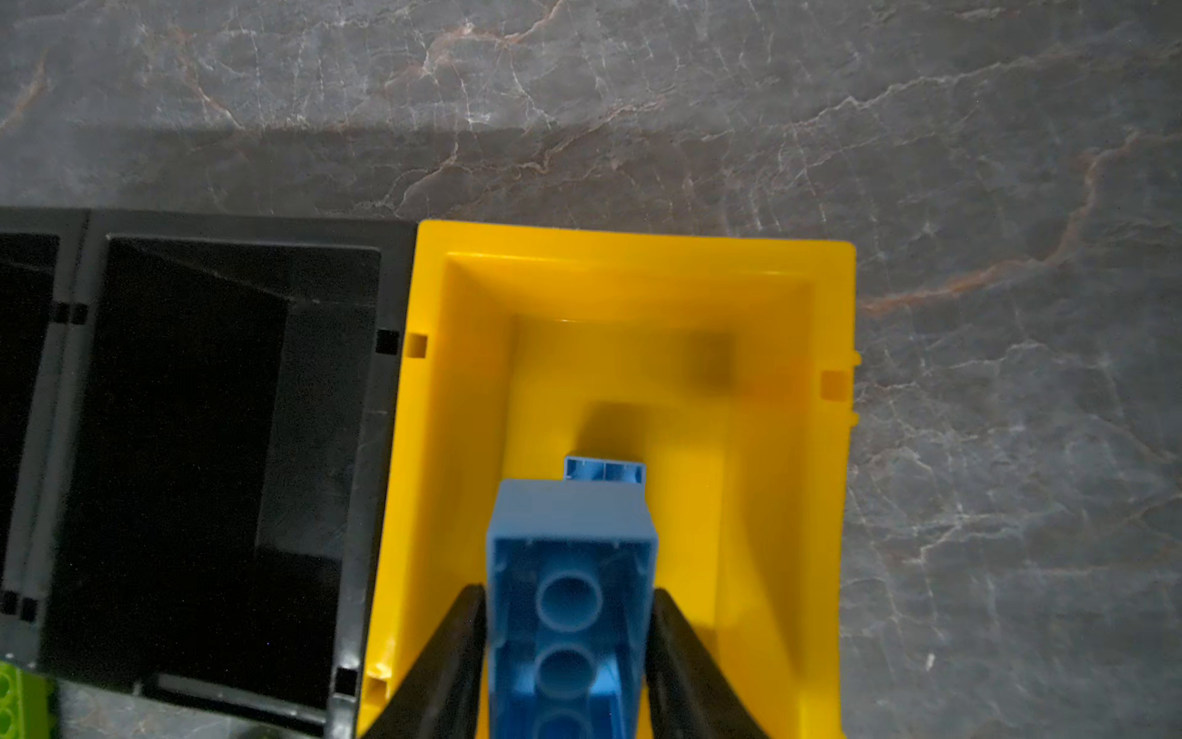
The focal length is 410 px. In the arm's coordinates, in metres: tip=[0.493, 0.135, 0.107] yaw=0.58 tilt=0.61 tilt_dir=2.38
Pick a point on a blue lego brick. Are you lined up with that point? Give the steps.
Blue lego brick: at (572, 534)
Spot straight below the gripper: (562, 605)
Gap right in the picture ≈ 0.005 m
Gap up in the picture ≈ 0.021 m
Picture right, in the arm's axes = (cos(yaw), sin(yaw)) = (cos(0.58), sin(0.58)) = (0.836, 0.548)
Picture up, in the arm's axes = (-sin(yaw), cos(yaw)) = (-0.548, 0.836)
Move = gap right × picture right + gap up × picture up = 0.005 × (0.836, 0.548) + 0.021 × (-0.548, 0.836) = (-0.007, 0.020) m
Target = tip + move = (0.493, 0.135) + (-0.007, 0.020) = (0.486, 0.155) m
Length of the move = √((-0.007)² + 0.020²) = 0.021 m
Lined up (within 0.02 m)? 0.021 ≥ 0.02, so no
